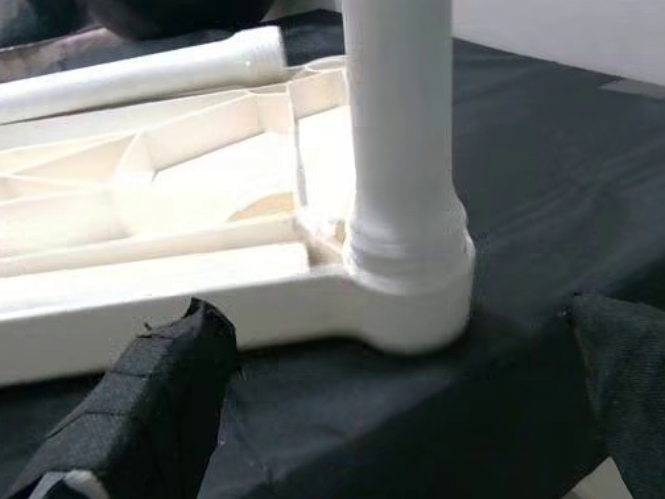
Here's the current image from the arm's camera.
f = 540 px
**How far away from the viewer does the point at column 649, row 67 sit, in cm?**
The point at column 649, row 67 sits about 44.3 cm away.

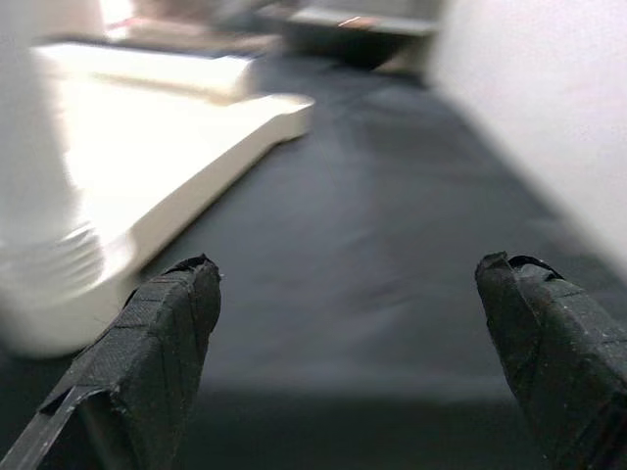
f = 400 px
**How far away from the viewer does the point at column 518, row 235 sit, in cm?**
The point at column 518, row 235 sits about 33.4 cm away.

